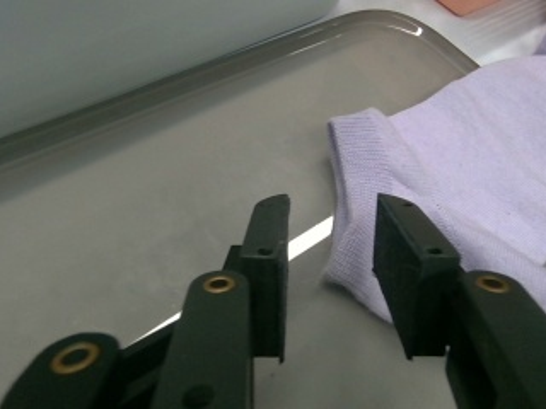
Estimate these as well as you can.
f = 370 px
The distance from the camera to pixel (69, 333) is 11.1 centimetres.
The z-distance from the camera to pixel (174, 184) is 13.9 centimetres.
From the look of it, pixel (507, 79) is 16.7 centimetres from the camera.
